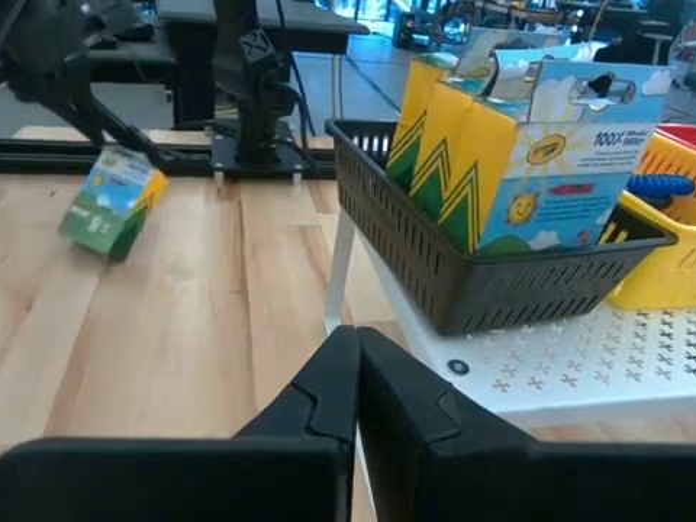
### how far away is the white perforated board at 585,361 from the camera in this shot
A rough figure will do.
22 cm

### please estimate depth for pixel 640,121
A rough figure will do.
18 cm

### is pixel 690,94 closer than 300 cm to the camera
no

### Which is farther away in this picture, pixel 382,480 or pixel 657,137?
pixel 657,137

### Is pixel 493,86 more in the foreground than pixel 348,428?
no

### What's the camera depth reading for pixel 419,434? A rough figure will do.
6 cm

